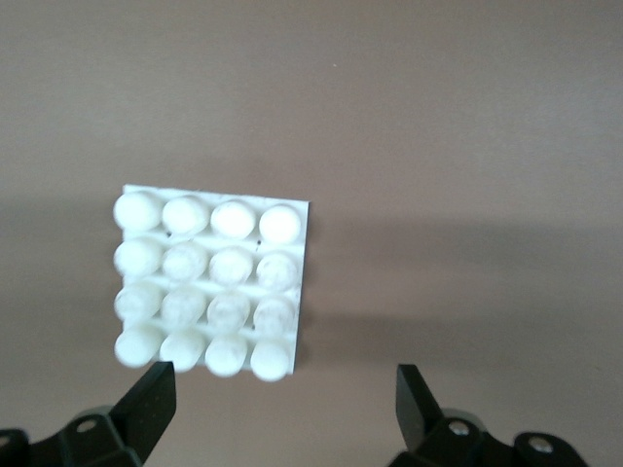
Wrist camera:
(1) Depth estimate for the surface at (384, 198), please. Roughly is fine.
Solution: Approximately 26 cm.
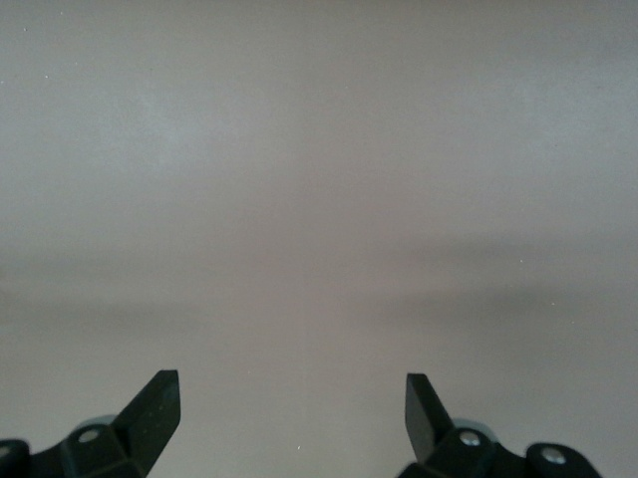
(2) Depth estimate for the surface at (591, 110), please. Roughly is fine.
Solution: Approximately 49 cm.
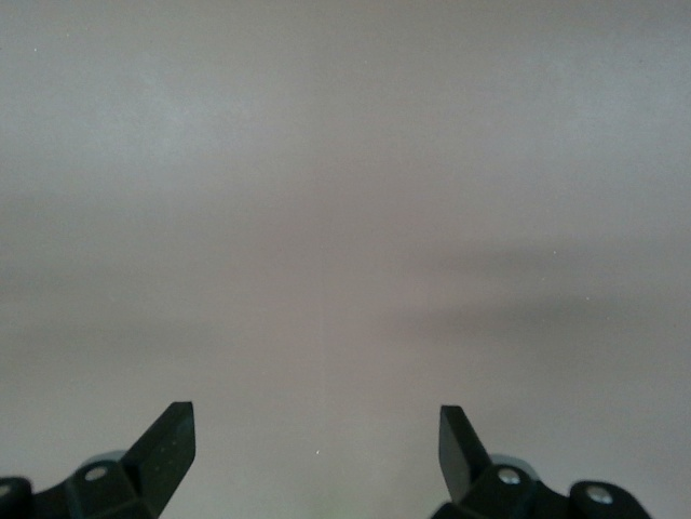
(3) Depth estimate for the surface at (667, 464), please. Roughly is fine.
Solution: Approximately 60 cm.
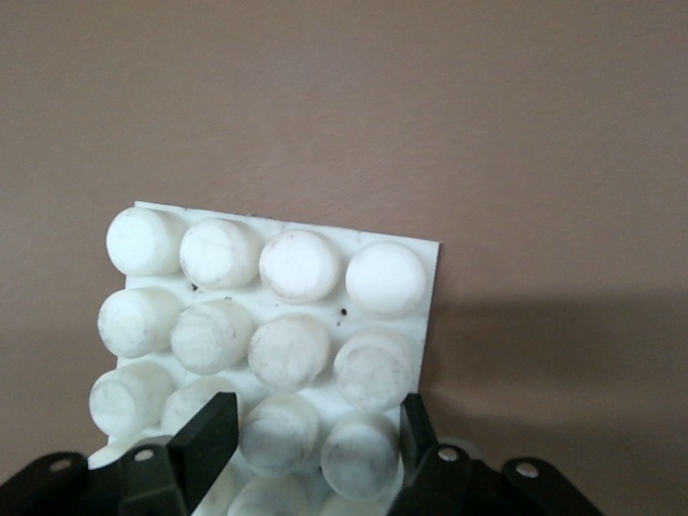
(4) Depth estimate for the surface at (123, 194), please. Roughly is fine.
Solution: Approximately 19 cm.
